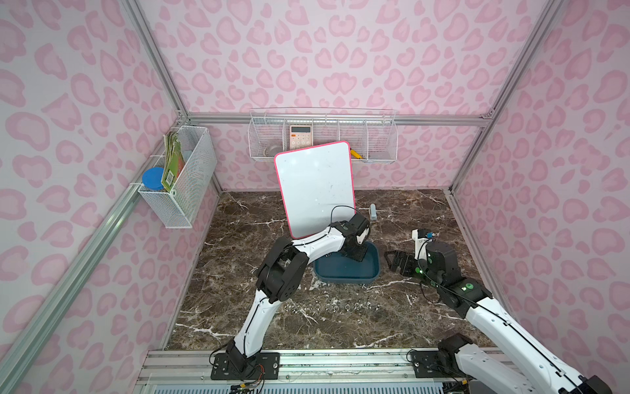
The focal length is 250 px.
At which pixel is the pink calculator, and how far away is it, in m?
(300, 136), 0.961 m
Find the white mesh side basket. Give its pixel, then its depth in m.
(179, 207), 0.742 m
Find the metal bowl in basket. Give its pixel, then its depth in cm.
(270, 151), 94.7 cm
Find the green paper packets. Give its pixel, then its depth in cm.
(178, 165), 74.7 cm
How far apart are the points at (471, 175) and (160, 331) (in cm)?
140.9
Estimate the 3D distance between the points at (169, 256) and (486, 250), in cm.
126.9
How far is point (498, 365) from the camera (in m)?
0.560
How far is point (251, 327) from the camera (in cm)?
61.2
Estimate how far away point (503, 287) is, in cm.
95.6
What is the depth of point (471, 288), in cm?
55.7
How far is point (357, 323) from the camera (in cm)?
83.0
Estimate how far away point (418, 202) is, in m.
1.181
